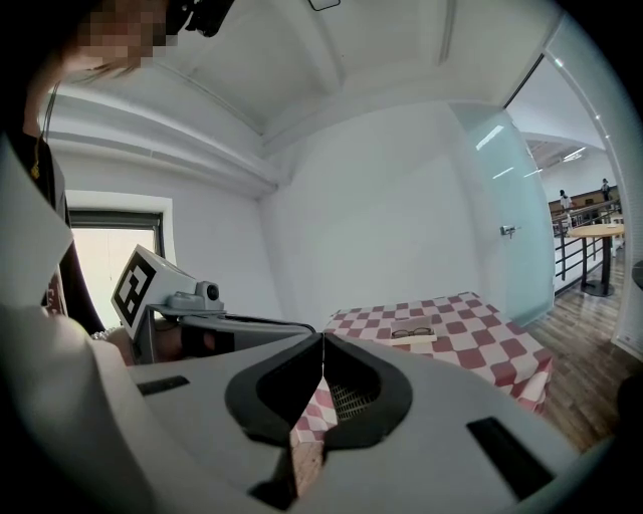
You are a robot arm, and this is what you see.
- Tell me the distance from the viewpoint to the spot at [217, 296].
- 14.9 centimetres.
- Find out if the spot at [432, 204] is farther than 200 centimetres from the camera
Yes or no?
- No.
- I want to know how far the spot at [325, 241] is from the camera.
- 152.3 centimetres.
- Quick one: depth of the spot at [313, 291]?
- 160.9 centimetres.
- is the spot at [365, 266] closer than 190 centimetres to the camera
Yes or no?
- Yes.
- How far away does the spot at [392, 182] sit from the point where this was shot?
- 124.7 centimetres.
